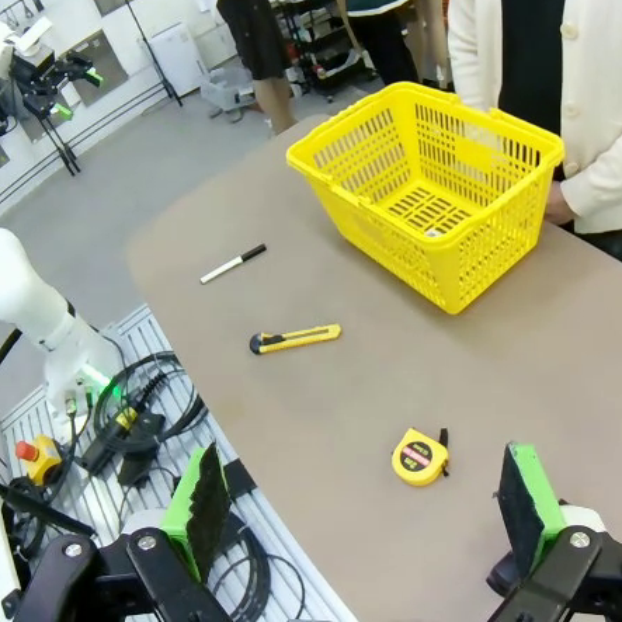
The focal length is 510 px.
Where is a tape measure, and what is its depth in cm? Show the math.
Location: (420, 457)
Endpoints: (392, 457), (448, 457)
Size in the image = 448 - 392 = 56 px
Physical size ~ 6.6 cm
Distance = focal length * physical size / size in the image = 510 * 6.6 / 56 = 60.1 cm
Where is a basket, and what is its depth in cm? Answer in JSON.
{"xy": [433, 183], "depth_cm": 89.9}
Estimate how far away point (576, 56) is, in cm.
60.9
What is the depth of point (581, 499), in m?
0.507
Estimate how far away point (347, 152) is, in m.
0.817
